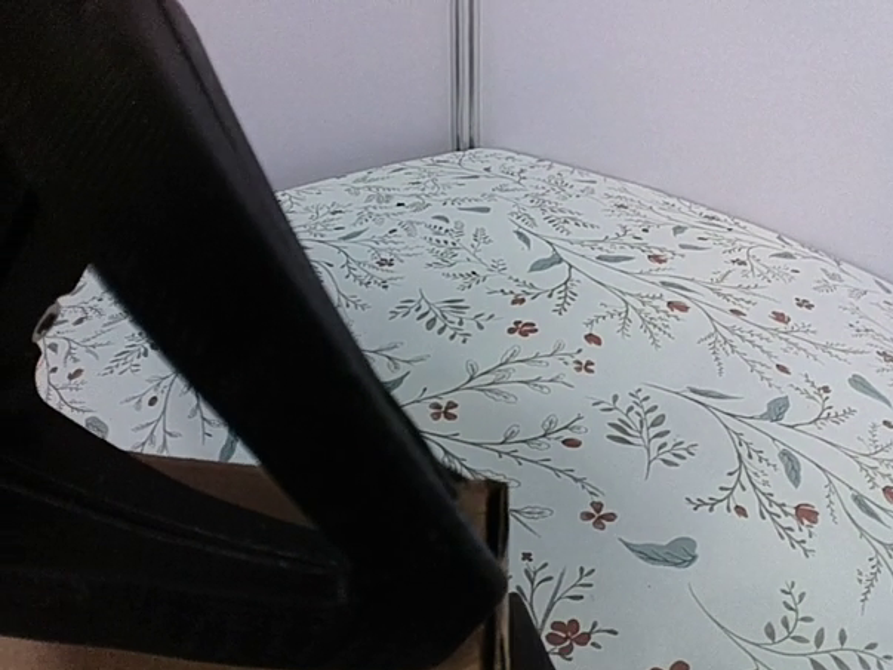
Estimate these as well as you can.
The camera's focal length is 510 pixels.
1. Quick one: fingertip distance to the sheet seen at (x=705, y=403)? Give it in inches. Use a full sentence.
From the end effector fingertips to the sheet it is 6.8in.
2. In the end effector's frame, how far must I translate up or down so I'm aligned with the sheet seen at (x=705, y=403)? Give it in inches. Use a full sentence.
The up/down offset of the sheet seen at (x=705, y=403) from the tool axis, in the tool frame, is 1.1in down.
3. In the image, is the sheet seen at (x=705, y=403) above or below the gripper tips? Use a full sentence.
In the image, the sheet seen at (x=705, y=403) is above the gripper tips.
